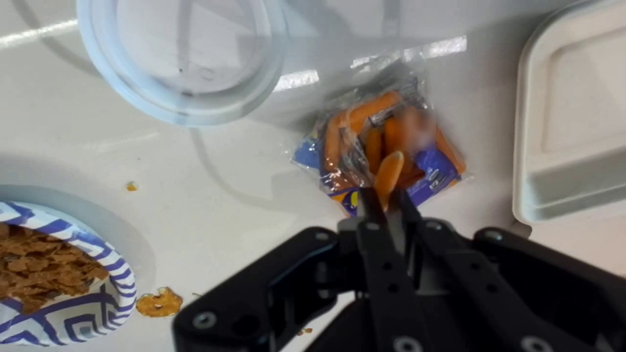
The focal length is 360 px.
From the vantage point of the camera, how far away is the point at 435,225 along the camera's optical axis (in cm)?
12.9

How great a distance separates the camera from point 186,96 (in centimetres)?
20.1

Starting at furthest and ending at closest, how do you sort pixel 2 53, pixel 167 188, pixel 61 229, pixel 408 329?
pixel 167 188
pixel 61 229
pixel 2 53
pixel 408 329

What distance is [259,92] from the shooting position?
0.198 meters

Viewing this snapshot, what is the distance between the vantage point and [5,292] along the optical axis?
0.894 feet

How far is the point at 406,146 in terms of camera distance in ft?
0.634

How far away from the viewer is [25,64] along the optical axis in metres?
0.185

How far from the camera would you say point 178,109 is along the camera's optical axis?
0.653 ft

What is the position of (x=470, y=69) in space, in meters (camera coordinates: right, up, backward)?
(0.091, 0.063, -0.211)

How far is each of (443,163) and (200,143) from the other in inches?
5.86

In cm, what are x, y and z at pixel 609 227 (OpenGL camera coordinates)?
(25.7, -4.4, -31.5)

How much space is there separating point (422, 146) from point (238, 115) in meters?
0.104

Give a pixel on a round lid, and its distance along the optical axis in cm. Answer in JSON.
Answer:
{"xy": [186, 110], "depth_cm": 20.0}

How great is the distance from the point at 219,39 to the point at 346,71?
0.071 meters

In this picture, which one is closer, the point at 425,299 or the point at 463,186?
the point at 425,299

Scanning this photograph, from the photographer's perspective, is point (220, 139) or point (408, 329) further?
point (220, 139)

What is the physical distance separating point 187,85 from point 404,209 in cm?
13.6

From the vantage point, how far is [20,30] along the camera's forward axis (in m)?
0.175
